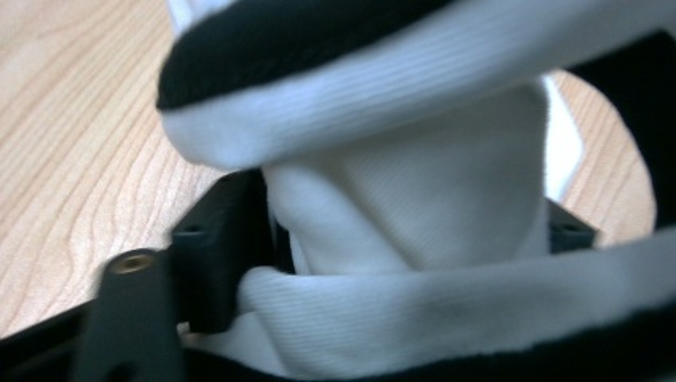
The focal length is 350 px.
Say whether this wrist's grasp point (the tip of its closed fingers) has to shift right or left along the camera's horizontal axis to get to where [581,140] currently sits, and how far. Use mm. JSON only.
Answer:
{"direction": "right", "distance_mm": 81}

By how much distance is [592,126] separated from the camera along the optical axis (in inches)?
5.10

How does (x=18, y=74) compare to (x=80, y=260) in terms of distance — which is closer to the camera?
(x=80, y=260)

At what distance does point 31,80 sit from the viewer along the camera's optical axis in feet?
0.46

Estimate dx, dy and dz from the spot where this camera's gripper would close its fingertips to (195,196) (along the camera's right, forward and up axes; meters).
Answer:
(-0.061, 0.010, 0.006)

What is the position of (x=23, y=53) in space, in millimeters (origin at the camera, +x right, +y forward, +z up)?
(-131, 143, 57)

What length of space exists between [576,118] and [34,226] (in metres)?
0.20

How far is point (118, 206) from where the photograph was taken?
0.12 meters

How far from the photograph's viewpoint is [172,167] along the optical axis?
0.13 metres

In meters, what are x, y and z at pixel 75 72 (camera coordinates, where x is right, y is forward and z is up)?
(-0.107, 0.140, 0.049)

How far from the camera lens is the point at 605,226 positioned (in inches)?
4.66

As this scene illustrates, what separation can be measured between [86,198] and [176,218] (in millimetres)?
35

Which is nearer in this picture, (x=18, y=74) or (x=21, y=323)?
(x=21, y=323)

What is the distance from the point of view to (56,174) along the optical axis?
126mm

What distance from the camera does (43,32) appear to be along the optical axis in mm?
146

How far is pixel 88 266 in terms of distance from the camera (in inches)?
4.58

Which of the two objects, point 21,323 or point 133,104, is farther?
point 133,104

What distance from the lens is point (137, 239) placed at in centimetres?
11.9

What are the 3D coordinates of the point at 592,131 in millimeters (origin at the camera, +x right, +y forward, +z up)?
(96, 129, 23)

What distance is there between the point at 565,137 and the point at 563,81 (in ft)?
0.08

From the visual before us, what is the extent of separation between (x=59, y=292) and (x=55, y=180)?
4.1cm

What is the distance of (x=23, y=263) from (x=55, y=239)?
0.47 inches

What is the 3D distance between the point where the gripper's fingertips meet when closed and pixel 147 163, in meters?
0.08

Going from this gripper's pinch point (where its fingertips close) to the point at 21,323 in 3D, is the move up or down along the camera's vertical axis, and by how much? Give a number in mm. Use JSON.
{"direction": "down", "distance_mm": 35}

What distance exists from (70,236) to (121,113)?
1.93 inches
